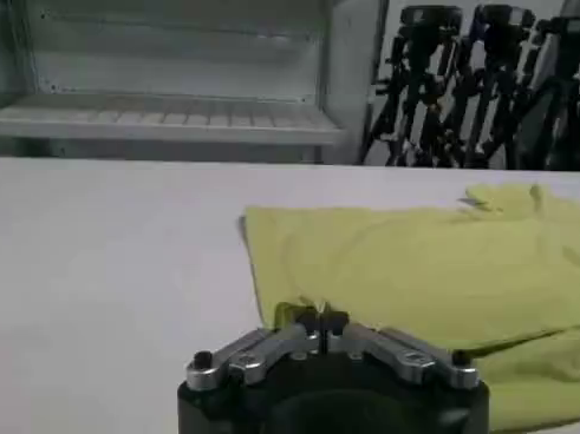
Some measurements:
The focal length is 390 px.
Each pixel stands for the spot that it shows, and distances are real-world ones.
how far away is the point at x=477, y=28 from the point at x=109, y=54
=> Approx. 110.6 centimeters.
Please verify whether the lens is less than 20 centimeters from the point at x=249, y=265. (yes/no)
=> No.
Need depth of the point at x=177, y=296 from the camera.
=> Approx. 29.1 centimeters.
